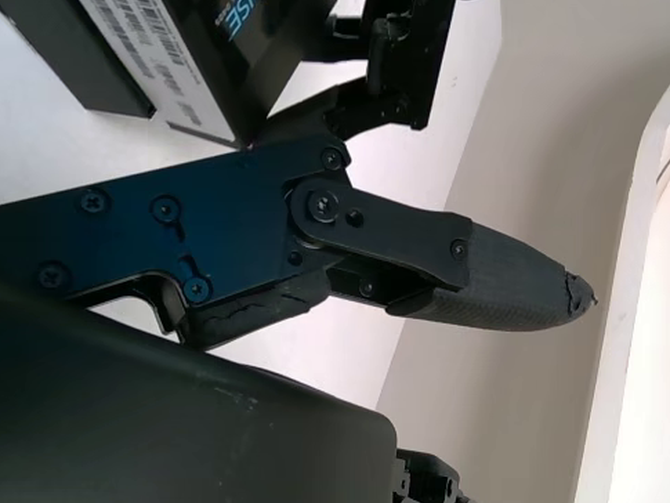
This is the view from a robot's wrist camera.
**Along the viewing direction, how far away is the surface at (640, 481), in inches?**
around 28.2 in

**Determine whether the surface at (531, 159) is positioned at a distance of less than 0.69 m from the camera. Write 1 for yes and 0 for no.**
0

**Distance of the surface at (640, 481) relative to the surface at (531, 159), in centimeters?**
around 53.9 cm

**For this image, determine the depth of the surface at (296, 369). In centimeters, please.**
around 49.7 cm

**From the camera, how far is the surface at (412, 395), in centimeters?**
around 77.8 cm

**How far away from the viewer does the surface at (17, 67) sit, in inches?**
around 8.7 in

